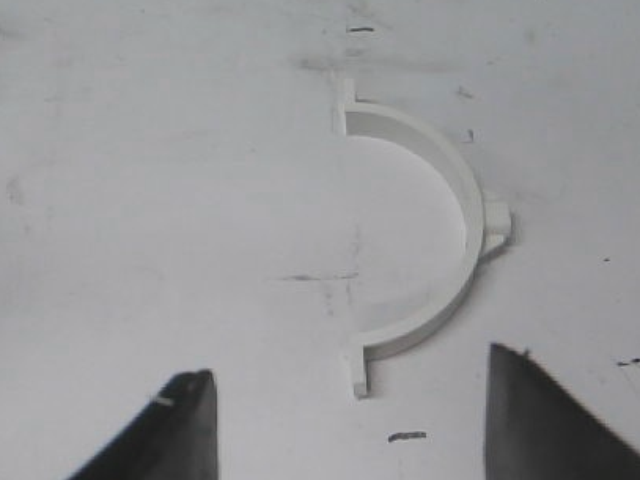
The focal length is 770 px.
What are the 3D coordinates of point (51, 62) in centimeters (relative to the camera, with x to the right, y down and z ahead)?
(-14.4, -9.5, 41.8)

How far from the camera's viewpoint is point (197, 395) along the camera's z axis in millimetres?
103

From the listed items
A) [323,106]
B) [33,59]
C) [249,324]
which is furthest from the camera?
[33,59]

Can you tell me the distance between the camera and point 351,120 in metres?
0.377

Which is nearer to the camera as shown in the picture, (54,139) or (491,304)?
(491,304)

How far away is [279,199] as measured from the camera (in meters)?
0.372

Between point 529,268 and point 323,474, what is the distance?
127 millimetres

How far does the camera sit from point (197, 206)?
373 mm

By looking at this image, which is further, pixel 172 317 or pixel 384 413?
pixel 172 317

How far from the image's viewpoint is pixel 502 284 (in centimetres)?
34.5

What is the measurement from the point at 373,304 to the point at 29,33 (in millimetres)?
246

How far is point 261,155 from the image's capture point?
1.259 feet

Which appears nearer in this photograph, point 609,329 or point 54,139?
point 609,329

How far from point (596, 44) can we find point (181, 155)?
22.2 cm

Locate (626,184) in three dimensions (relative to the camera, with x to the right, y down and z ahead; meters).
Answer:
(0.144, -0.026, 0.362)

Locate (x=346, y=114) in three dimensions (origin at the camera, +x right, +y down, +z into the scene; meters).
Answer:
(0.013, -0.061, 0.371)

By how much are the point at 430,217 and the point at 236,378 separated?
115 mm

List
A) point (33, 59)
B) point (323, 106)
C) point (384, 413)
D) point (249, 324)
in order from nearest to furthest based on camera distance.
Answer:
point (384, 413), point (249, 324), point (323, 106), point (33, 59)

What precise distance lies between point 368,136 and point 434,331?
0.348ft

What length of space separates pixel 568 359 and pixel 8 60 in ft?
1.059

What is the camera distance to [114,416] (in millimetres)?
331

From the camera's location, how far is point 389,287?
34.8cm

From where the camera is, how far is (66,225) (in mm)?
373
